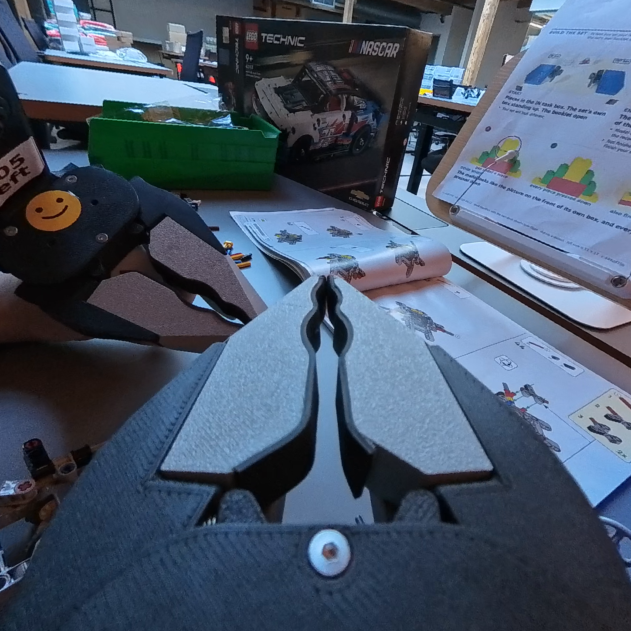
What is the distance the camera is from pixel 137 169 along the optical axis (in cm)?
56.5

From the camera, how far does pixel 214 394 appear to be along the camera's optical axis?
81 millimetres

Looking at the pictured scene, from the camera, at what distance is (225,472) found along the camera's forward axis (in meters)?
0.065

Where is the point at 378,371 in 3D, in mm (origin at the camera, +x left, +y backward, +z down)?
(-16, -87, 14)

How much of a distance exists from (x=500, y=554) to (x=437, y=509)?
11 millimetres

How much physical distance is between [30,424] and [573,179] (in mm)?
522

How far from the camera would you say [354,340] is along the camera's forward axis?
0.097 metres

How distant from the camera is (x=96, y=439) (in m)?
0.219

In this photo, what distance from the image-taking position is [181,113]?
2.289ft

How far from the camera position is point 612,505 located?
0.705 ft

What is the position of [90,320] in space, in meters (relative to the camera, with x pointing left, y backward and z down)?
(0.109, -0.176, 0.002)

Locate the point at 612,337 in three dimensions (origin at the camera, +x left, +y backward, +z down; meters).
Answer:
(-0.329, -0.375, 0.023)

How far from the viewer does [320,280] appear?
127 millimetres

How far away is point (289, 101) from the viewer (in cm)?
67.4

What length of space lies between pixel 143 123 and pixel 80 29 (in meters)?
4.066

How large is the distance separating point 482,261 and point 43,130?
0.873m

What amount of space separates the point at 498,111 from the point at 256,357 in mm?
506

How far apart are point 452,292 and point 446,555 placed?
0.388 meters
